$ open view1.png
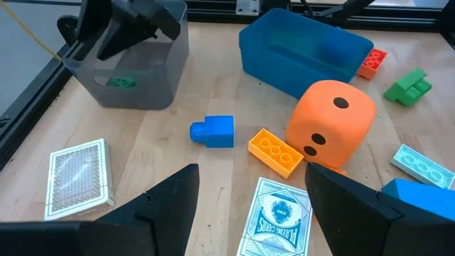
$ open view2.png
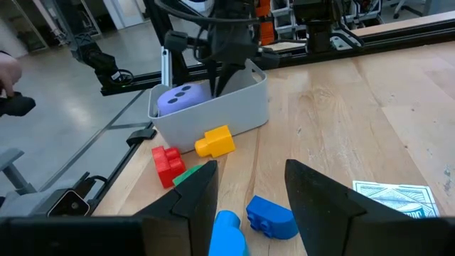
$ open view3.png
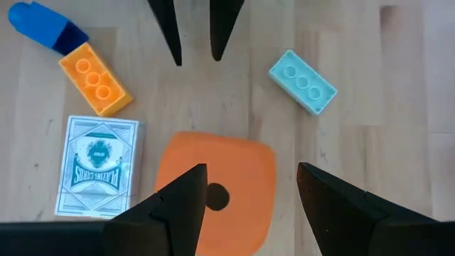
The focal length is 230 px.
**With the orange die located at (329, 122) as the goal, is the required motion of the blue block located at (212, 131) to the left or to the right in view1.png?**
right

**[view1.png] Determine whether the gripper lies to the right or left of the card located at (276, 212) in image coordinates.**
left

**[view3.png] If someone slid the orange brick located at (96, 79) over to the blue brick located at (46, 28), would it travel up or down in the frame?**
up

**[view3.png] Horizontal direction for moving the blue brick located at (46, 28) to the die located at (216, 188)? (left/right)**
right

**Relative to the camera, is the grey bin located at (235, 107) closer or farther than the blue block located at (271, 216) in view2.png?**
farther

